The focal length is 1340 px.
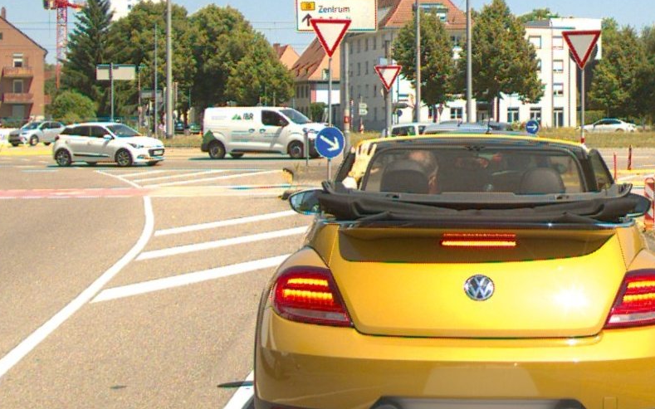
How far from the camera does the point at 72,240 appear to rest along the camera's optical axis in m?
19.3

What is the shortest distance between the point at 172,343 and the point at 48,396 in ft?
5.56

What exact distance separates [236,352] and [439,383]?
442 centimetres

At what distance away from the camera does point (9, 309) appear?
11.9m

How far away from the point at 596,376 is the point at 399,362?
0.71 metres

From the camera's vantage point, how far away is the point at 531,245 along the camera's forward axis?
5.13 meters

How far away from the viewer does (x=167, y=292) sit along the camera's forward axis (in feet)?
41.7

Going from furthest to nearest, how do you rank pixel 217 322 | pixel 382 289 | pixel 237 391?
pixel 217 322 → pixel 237 391 → pixel 382 289

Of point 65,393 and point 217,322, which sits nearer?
point 65,393

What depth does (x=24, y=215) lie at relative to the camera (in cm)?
2537

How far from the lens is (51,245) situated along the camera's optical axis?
18604mm

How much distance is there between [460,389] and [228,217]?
57.7 ft

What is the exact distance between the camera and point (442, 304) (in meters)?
4.91

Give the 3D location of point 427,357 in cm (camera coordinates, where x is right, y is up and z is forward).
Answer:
(36, -52, 482)

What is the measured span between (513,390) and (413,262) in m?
0.60

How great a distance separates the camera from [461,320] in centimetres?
489

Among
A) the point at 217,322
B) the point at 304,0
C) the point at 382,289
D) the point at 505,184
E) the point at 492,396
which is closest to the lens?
the point at 492,396

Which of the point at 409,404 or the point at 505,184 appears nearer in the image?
the point at 409,404

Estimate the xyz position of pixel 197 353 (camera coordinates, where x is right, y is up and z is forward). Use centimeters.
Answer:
(-85, -94, 918)

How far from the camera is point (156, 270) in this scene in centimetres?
1467

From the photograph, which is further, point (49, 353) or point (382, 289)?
point (49, 353)

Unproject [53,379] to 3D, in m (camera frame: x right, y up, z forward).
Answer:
(-1.64, -1.00, 8.46)

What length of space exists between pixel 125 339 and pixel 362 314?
203 inches
